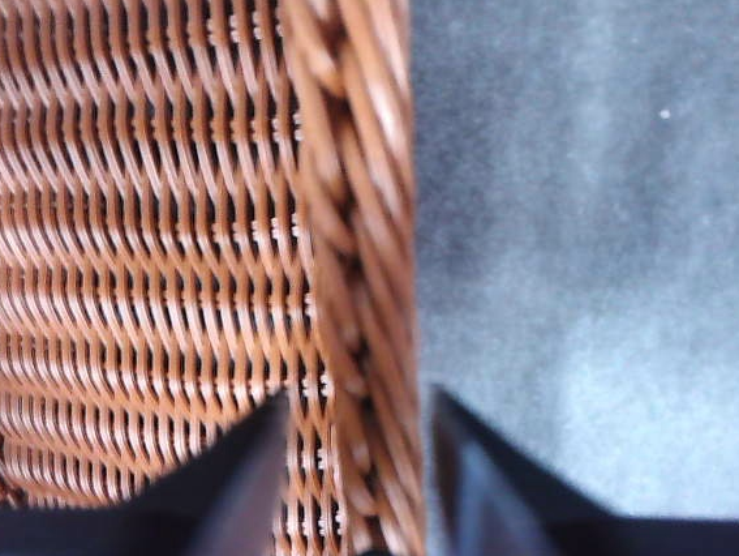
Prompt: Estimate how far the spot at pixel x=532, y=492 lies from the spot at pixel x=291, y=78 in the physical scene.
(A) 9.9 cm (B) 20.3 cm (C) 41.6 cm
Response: (A)

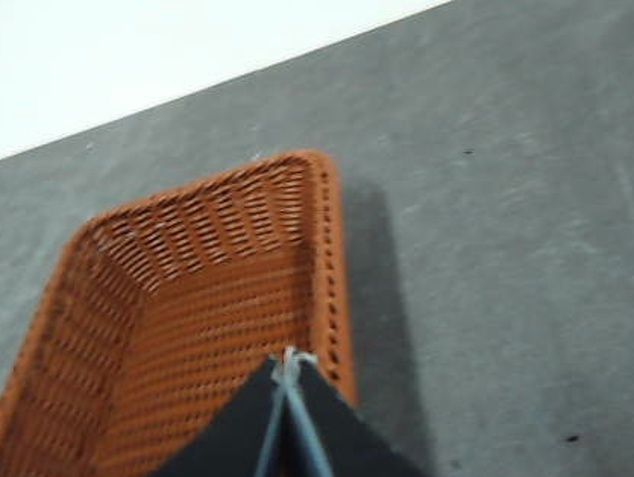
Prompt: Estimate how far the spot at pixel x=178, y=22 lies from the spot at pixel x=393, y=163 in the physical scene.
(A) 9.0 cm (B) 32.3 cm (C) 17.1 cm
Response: (B)

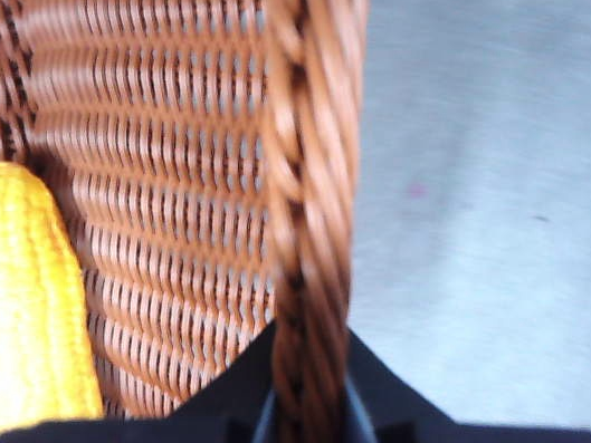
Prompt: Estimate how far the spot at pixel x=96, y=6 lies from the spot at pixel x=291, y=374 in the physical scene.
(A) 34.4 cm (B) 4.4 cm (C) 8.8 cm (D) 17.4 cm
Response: (D)

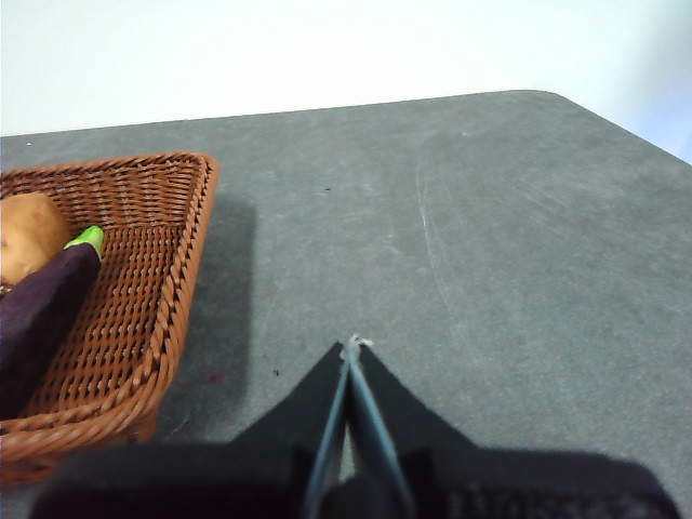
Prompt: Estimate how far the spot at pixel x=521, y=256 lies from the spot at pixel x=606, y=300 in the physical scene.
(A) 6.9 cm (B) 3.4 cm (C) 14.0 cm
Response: (A)

